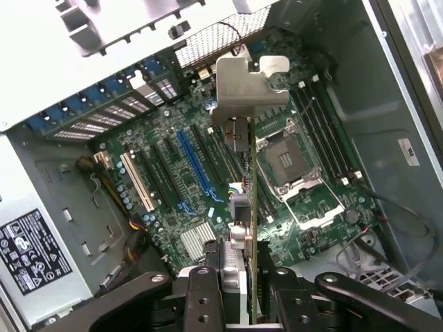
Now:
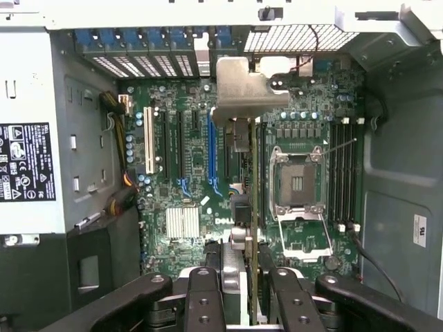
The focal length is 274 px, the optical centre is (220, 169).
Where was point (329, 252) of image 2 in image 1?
[342, 209]
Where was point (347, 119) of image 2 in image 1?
[302, 82]
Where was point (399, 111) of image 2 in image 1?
[342, 55]
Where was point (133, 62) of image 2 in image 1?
[90, 123]
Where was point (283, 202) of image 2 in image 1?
[281, 182]
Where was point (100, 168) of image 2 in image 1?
[103, 226]
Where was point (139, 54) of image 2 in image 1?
[90, 114]
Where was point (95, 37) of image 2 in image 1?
[47, 118]
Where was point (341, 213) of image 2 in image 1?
[338, 167]
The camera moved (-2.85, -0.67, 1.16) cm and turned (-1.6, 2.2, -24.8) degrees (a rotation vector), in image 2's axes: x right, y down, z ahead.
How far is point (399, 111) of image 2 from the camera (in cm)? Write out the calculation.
In image 1: (342, 55)
Lens distortion: small
With the camera's turn undone = (342, 55) rotated by (1.6, -2.2, 24.8) degrees = (368, 108)
Parallax in x = 368 − 399 = -31 px
Pixels from centre = 368 − 220 = 148 px
Depth = (focal length × move right − pixels from centre × move ahead) ÷ parallax = (274 × (-2.85) − 148 × 1.16) ÷ (-31) = (-780.9 − 171.68) ÷ (-31) = -952.58 ÷ (-31) = 30.7 cm
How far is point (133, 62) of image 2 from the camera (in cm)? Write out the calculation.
In image 1: (90, 123)
Lens distortion: small
With the camera's turn undone = (90, 123) rotated by (1.6, -2.2, 24.8) degrees = (110, 60)
Parallax in x = 110 − 133 = -23 px
Pixels from centre = 110 − 220 = -110 px
Depth = (focal length × move right − pixels from centre × move ahead) ÷ parallax = (274 × (-2.85) − (-110) × 1.16) ÷ (-23) = (-780.9 − (-127.6)) ÷ (-23) = -653.3 ÷ (-23) = 28.4 cm
